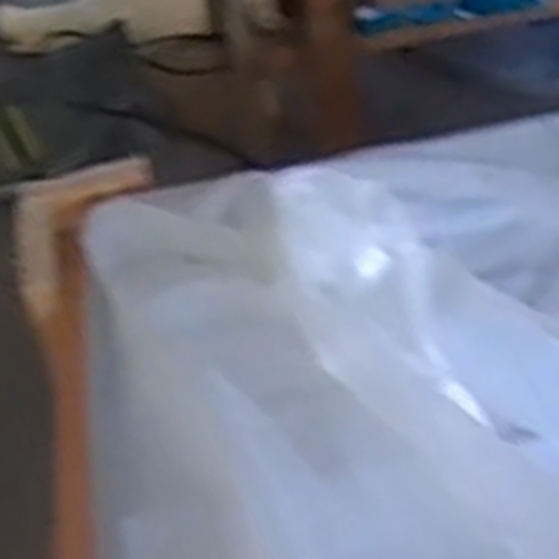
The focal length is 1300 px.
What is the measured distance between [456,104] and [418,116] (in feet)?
0.216

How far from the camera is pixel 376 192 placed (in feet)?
2.446

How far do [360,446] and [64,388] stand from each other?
20.3 cm

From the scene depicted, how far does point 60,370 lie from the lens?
0.820 m

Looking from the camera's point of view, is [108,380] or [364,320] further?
[108,380]

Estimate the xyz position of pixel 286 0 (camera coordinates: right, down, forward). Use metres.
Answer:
(0.012, -0.474, 2.214)

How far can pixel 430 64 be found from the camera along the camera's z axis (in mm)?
2155

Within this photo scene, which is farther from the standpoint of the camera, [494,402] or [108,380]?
[108,380]

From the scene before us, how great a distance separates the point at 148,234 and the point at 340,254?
0.176 m

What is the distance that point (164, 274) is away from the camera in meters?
0.819

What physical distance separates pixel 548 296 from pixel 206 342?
0.685 ft

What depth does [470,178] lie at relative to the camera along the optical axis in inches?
33.74

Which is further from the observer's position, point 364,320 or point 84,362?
point 84,362

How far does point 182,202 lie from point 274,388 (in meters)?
0.182

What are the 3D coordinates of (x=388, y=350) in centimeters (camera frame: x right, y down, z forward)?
(5.5, 3.6, 65.8)

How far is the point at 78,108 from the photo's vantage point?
2.051 meters

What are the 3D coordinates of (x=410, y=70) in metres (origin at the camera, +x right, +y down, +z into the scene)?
(0.217, -0.346, 2.166)

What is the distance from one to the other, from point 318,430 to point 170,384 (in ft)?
0.309

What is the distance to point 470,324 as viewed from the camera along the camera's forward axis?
2.311 feet

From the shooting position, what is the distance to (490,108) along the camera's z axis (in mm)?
2179

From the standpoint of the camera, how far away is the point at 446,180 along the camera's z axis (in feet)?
2.809
